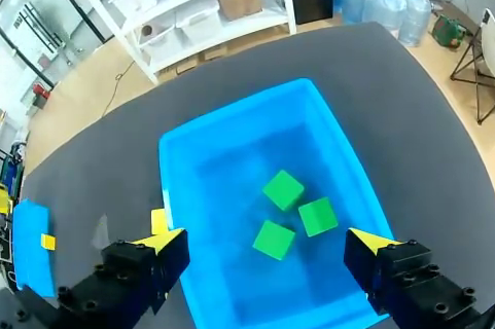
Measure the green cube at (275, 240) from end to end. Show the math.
Actual size: about 3.0 cm
Endpoints: (259, 232), (289, 247)
Size in the image = sqrt((289 - 259)^2 + (247 - 232)^2) = 34 px
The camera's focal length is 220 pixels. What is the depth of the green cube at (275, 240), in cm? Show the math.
Distance from the camera = focal length * actual size / size in the image = 220 * 3.0 / 34 = 19.4 cm
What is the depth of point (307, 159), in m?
0.245
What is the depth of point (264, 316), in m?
0.184
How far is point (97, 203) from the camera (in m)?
0.281
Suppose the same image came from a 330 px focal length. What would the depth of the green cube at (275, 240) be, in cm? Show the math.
Distance from the camera = focal length * actual size / size in the image = 330 * 3.0 / 34 = 29.1 cm
